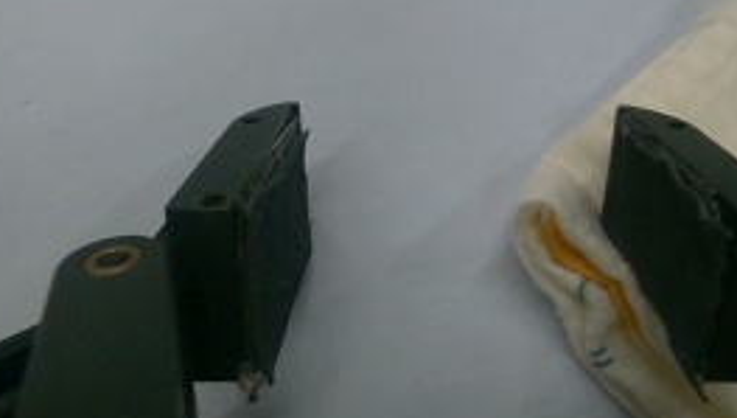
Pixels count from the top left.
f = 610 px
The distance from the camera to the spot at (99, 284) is 6.8 centimeters.
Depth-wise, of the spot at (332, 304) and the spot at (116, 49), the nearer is the spot at (332, 304).
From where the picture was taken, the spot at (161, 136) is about 11.7 centimeters away.
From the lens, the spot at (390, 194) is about 11.1 centimeters away.
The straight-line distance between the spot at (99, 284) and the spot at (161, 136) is 5.5 centimeters.
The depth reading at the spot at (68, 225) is 11.0 centimeters.
